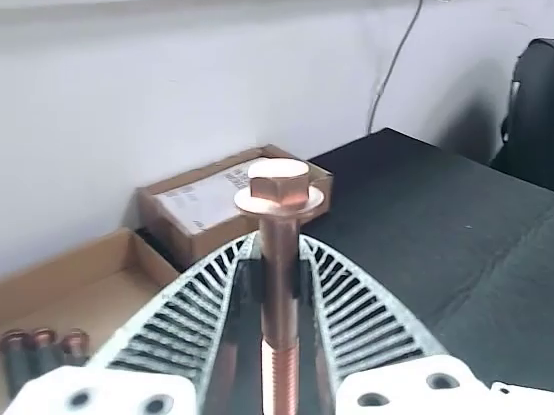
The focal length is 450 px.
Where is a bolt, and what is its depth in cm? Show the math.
Position in the image: (74, 344)
Opposite edges: (62, 347), (88, 347)
Apparent size = 88 - 62 = 26 px
Physical size ≈ 2.0 cm
Depth = focal length * physical size / apparent size = 450 * 2.0 / 26 = 34.6 cm
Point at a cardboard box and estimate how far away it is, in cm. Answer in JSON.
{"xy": [187, 245], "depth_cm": 44.3}
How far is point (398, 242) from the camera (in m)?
0.546
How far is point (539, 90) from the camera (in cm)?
88.0
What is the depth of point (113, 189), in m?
0.482
